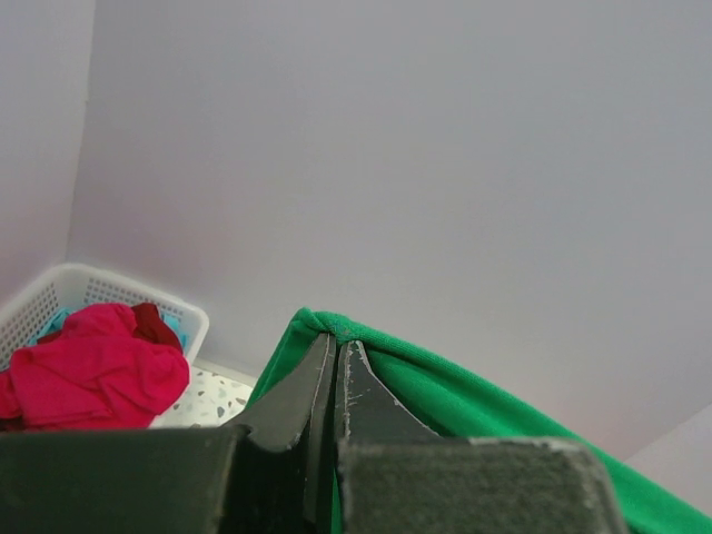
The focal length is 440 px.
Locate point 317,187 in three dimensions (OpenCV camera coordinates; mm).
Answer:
(-66, -120, 625)

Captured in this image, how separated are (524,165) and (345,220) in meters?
0.265

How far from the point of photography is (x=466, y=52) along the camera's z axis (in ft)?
1.689

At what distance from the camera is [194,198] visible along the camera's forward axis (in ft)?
2.117

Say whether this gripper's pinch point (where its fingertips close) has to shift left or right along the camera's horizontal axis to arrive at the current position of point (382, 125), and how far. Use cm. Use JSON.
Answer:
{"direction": "right", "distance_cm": 3.3}

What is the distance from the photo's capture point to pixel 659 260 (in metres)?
0.667

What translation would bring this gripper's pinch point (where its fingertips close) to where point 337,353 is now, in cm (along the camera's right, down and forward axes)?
(0.1, -0.1, -2.4)

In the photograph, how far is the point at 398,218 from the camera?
0.647 m

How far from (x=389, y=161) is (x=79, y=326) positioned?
52.0 centimetres

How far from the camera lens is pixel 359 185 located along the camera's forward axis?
62.1 cm

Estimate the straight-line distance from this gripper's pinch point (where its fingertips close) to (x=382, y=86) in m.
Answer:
0.470

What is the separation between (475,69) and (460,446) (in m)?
0.571

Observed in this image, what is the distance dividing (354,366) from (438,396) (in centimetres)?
4.5

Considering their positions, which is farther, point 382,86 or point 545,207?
point 545,207

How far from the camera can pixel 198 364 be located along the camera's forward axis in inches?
31.85

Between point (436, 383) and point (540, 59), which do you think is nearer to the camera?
point (436, 383)

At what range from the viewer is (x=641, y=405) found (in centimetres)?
85.7

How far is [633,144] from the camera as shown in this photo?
567 mm

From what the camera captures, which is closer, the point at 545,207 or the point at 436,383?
the point at 436,383

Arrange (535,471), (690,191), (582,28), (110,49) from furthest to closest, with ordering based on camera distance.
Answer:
(690,191), (110,49), (582,28), (535,471)

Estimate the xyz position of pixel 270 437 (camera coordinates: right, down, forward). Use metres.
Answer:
(-0.015, 0.026, 0.068)

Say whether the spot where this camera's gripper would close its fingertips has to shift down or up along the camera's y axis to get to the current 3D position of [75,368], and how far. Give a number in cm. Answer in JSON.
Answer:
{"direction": "down", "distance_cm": 11.1}

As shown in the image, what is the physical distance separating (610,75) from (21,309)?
0.857 meters

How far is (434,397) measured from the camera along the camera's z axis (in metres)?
0.140

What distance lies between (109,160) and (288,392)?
0.658 meters

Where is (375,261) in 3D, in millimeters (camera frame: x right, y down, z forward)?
(20, -14, 693)

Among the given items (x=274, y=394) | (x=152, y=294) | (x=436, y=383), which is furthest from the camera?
(x=152, y=294)
